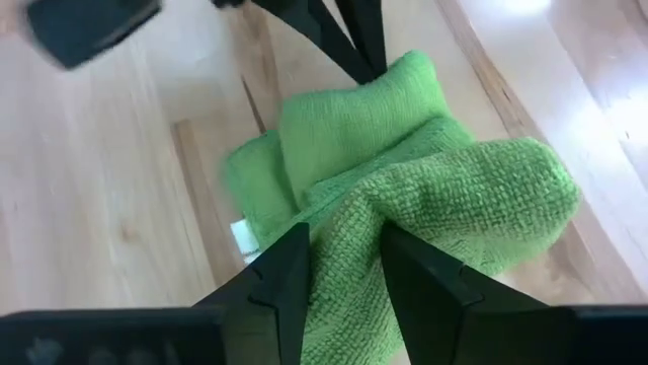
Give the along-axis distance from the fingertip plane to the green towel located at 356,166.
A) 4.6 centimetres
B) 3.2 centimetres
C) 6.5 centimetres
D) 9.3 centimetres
A
